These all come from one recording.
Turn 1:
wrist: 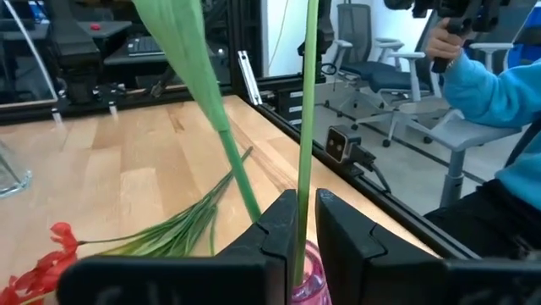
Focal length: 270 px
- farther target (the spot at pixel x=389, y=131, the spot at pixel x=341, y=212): the spot at pixel x=389, y=131
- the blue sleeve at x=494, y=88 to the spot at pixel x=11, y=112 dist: 107.4 cm
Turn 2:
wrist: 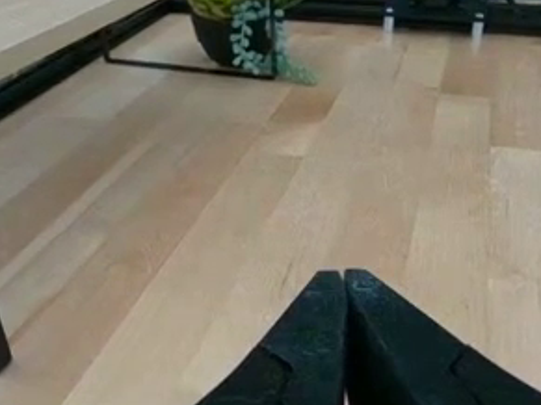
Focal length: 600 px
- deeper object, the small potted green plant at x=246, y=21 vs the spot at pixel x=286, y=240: the small potted green plant at x=246, y=21
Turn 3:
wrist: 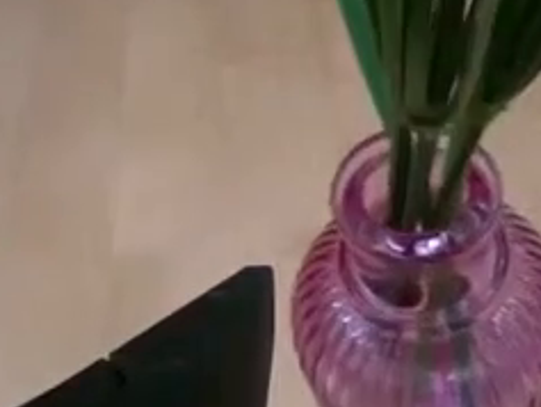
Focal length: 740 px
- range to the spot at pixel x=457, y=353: 13.9 cm
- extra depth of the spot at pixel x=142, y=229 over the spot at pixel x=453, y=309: 17.0 cm
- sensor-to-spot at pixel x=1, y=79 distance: 38.1 cm
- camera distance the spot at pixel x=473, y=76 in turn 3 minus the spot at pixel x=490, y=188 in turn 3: -3.8 cm
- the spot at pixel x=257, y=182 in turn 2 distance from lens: 44.7 cm
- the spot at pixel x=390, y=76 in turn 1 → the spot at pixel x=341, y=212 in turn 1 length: 259.4 cm
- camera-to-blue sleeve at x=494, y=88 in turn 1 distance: 62.3 cm
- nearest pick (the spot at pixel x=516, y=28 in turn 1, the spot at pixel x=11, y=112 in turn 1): the spot at pixel x=11, y=112 in turn 1
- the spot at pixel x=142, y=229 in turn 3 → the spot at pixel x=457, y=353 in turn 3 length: 18.7 cm
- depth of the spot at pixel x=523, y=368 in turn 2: 29.4 cm
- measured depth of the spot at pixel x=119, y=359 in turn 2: 30.3 cm
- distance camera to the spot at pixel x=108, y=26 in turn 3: 39.1 cm
